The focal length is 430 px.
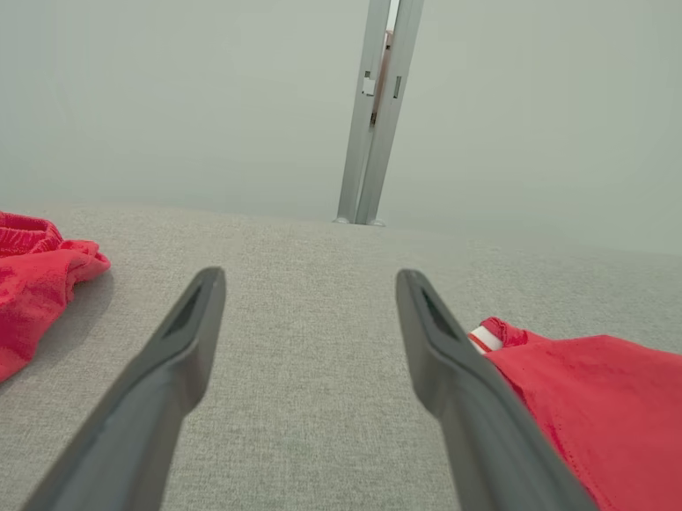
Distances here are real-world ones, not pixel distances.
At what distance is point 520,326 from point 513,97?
54.5cm

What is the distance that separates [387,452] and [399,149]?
2.065 feet

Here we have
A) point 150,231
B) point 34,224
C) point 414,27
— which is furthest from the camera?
point 414,27

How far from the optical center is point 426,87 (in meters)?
0.738

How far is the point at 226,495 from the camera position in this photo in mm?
203

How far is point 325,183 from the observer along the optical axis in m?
0.800

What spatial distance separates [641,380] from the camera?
259 millimetres

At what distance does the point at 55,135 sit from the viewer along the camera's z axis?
0.695 meters

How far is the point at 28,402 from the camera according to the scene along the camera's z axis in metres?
0.222

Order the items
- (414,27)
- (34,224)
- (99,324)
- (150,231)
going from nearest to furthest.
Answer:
(99,324) → (34,224) → (150,231) → (414,27)

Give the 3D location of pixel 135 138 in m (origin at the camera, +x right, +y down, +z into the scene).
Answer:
(-0.360, -0.207, 0.716)

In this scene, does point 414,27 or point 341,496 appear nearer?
point 341,496

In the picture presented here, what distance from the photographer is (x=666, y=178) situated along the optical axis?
876mm

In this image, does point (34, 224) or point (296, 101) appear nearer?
point (34, 224)

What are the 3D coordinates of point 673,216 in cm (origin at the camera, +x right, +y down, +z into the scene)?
(67.3, -7.9, 92.3)

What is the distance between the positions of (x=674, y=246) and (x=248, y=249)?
3.171ft

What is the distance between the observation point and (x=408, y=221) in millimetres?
857

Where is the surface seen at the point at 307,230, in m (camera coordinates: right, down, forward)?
(-0.037, -0.028, 0.467)

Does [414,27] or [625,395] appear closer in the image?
[625,395]

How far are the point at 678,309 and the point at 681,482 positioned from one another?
0.898 ft

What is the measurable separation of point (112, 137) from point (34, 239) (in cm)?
49.8

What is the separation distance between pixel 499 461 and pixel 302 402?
202 mm

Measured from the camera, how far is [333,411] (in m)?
0.254
